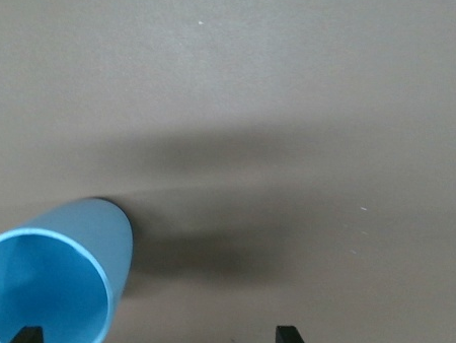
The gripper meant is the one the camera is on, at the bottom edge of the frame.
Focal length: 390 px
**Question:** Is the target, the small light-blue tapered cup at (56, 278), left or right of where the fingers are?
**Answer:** left

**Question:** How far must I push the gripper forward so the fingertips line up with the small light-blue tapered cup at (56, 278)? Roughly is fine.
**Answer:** 4 inches

